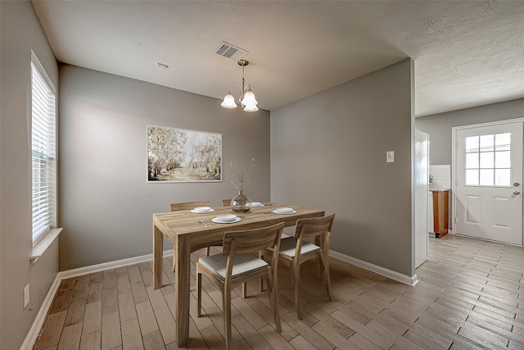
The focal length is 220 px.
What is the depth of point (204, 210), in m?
2.365
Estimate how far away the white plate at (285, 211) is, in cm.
236.1
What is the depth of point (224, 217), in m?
1.938
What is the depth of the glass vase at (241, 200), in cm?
235.5
